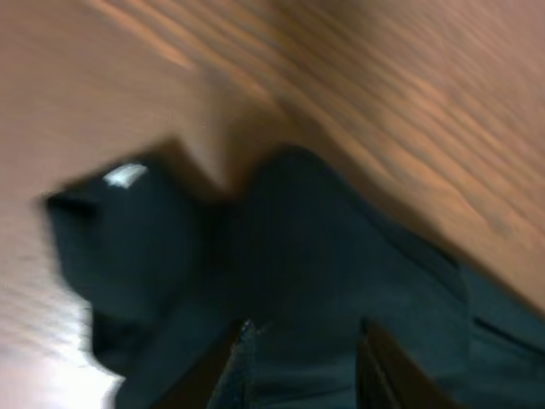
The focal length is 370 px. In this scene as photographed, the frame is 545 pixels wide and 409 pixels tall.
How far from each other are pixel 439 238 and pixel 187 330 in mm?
176

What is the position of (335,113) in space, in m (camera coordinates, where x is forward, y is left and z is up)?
(0.232, -0.040, 0.058)

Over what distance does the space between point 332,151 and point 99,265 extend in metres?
0.151

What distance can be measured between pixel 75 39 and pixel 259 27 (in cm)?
10.1

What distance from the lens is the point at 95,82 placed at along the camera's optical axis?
20.7cm

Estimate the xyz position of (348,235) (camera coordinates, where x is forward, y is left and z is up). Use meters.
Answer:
(0.235, -0.049, -0.020)

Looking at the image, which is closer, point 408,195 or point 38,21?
point 38,21

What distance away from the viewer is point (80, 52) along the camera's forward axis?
0.205m

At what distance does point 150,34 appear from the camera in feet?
0.693

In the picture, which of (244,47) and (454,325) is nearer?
(244,47)

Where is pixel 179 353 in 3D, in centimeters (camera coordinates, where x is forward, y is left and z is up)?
(22.0, 5.4, -8.8)

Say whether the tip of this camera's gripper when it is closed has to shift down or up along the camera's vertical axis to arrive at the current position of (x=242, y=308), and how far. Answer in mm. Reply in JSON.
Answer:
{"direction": "down", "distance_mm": 29}

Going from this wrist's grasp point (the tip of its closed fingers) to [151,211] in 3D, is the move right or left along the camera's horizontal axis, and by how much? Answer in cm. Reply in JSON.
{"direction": "left", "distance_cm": 7.4}

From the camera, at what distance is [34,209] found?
20.4 cm

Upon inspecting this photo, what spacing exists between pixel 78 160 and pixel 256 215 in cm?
10.2

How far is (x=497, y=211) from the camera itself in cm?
25.6

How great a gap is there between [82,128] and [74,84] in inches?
0.94

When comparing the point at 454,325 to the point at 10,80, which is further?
the point at 454,325

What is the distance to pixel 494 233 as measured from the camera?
25.7 centimetres

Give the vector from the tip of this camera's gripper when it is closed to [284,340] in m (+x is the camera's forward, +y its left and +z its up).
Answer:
(0.135, -0.002, -0.051)

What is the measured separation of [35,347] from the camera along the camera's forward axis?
207 millimetres

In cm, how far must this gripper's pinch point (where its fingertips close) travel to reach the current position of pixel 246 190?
13.7

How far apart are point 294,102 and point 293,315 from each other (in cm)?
13.2

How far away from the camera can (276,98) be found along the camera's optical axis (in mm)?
225

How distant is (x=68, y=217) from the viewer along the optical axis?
0.680ft
